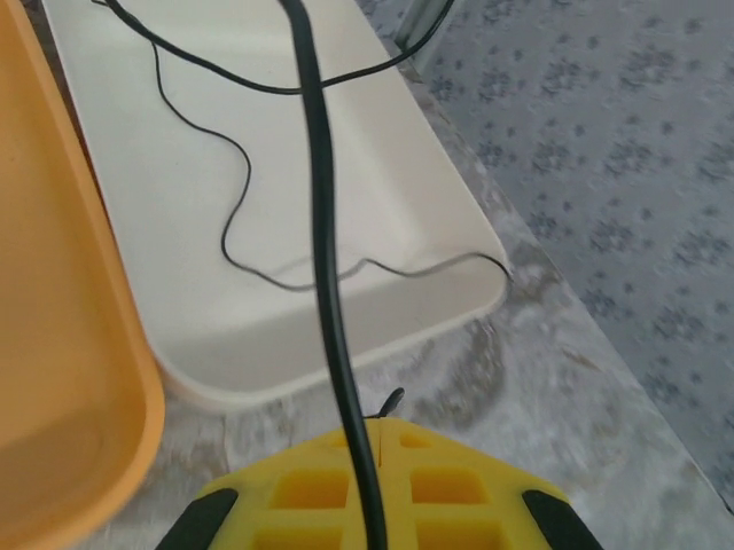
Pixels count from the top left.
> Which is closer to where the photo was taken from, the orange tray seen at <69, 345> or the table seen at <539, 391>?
orange tray
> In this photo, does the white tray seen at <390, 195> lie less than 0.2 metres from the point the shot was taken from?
nope
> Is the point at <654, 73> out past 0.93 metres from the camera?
nope
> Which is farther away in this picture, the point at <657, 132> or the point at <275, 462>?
point at <657, 132>
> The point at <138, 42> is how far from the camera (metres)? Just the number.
0.372
